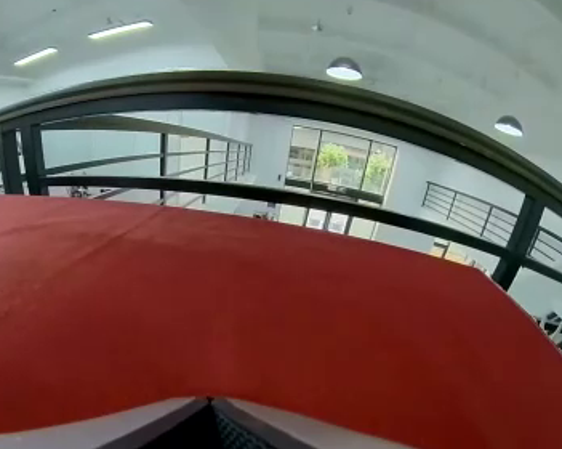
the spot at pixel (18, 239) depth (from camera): 198mm.
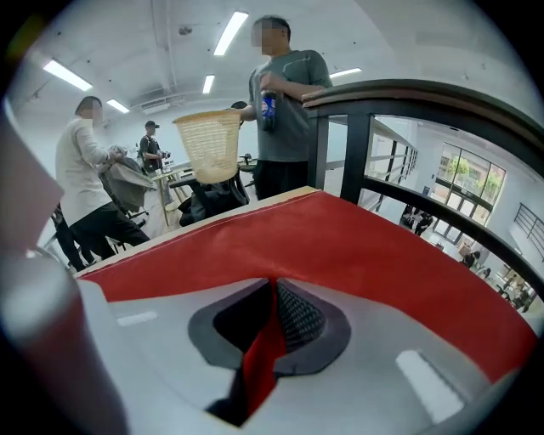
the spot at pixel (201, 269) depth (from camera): 131mm.
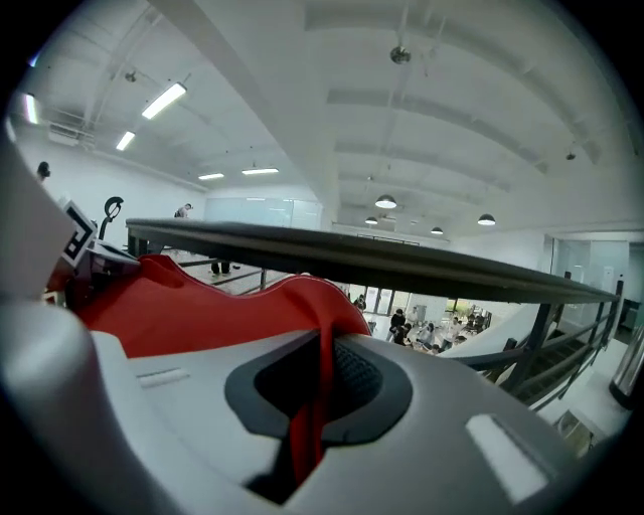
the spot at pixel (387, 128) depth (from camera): 2525mm.
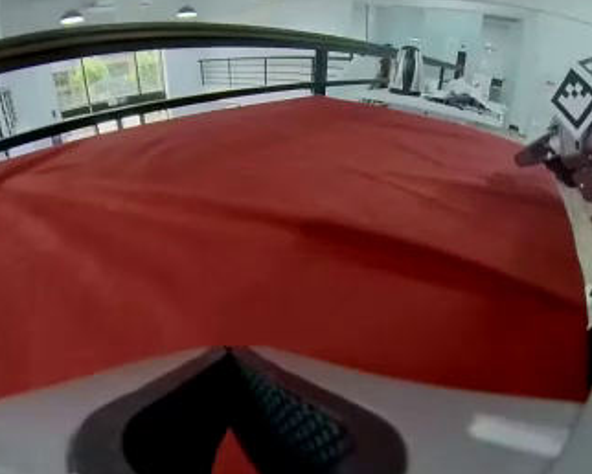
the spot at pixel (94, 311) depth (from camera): 156mm.
